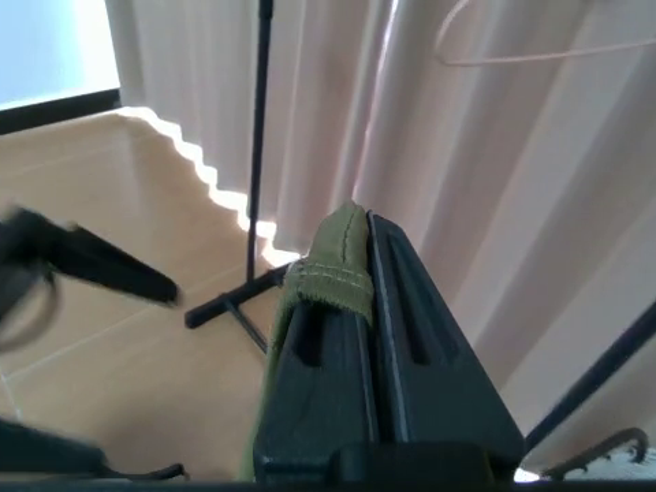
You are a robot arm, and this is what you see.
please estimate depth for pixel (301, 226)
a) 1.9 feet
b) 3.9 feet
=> b
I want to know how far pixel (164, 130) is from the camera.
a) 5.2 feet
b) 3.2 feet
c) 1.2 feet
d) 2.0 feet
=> a
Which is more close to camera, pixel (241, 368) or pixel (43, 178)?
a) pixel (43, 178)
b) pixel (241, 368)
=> b
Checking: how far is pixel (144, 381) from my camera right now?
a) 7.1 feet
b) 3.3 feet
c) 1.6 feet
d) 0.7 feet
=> b
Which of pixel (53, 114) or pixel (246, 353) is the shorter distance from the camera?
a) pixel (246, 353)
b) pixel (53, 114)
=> a
